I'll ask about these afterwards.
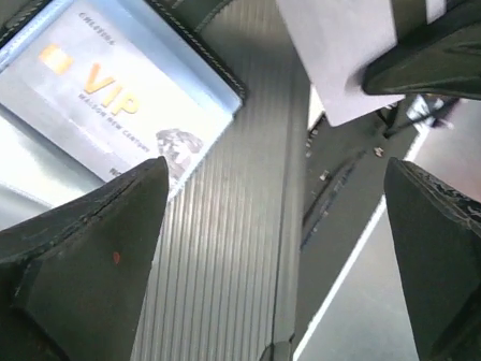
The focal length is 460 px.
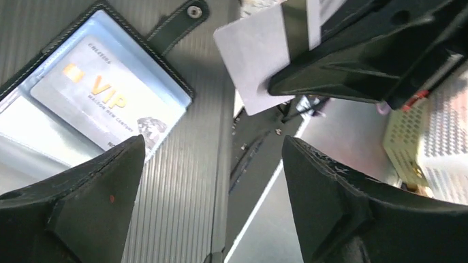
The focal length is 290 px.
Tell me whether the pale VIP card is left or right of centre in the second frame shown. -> left
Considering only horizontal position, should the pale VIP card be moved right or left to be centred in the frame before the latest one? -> right
